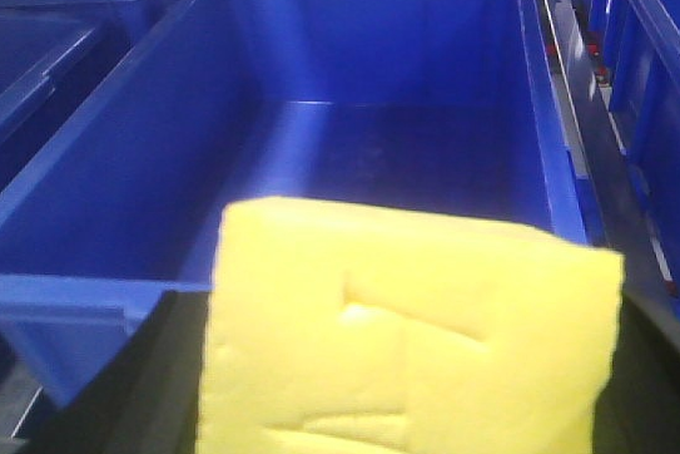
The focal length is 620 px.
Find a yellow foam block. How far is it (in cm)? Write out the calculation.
Position in the image: (388, 345)
Opposite edges: (207, 336), (607, 374)
Apparent span = √((607 - 207)² + (374 - 336)²) = 402 px
True span ≈ 5.4 cm
Depth = focal length · true span / apparent span = 620 · 5.4 / 402 = 8.3 cm
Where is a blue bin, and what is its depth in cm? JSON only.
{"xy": [377, 87], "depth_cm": 74.2}
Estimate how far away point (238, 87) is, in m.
0.72
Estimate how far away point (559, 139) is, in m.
0.42
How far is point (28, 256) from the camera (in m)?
0.38
